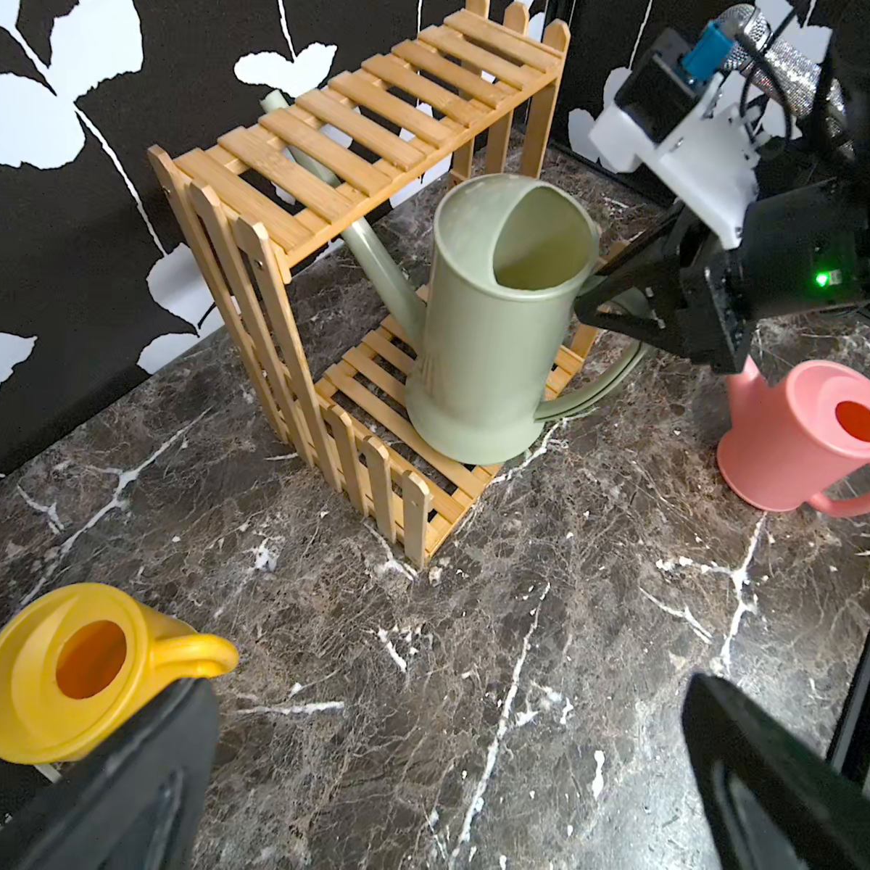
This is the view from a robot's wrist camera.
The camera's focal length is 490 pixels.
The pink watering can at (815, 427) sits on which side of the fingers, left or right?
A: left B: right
B
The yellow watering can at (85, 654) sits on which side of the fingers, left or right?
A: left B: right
A
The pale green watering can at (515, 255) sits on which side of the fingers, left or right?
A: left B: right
B
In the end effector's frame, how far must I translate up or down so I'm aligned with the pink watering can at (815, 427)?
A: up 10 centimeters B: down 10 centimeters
B
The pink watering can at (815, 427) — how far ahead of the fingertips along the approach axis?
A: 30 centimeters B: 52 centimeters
A
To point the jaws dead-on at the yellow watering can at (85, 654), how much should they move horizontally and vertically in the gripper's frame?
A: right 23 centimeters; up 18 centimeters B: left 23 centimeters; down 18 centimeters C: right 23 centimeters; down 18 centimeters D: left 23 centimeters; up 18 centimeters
B
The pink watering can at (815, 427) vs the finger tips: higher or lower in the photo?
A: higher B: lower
A
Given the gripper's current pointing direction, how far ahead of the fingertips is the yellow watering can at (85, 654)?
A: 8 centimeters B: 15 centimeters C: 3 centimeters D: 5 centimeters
B
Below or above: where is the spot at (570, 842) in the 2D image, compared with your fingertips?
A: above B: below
B
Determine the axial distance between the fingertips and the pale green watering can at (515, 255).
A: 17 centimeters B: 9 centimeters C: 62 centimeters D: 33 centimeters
D
